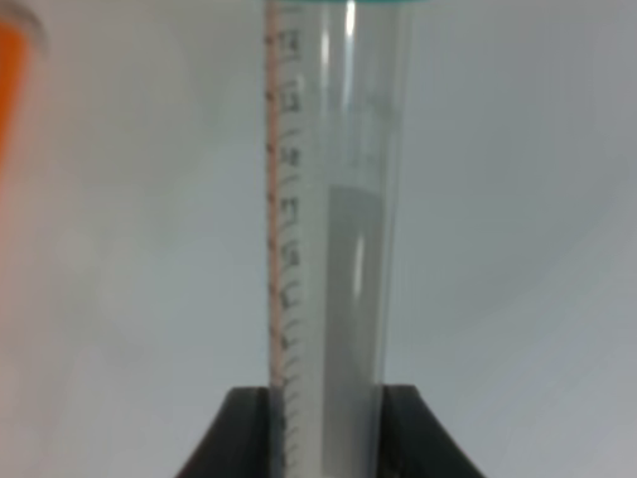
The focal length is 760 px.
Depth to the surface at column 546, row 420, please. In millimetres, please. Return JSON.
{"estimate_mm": 266}
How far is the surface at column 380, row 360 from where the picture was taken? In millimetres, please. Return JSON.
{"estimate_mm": 260}
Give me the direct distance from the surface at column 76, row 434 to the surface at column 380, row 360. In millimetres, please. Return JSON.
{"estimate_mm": 109}
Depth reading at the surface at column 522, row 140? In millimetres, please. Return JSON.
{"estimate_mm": 256}
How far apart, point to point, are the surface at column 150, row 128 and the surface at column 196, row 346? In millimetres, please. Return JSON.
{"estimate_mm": 76}
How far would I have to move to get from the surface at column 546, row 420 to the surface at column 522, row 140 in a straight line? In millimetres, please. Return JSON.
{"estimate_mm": 96}
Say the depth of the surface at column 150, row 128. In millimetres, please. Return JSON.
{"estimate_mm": 253}
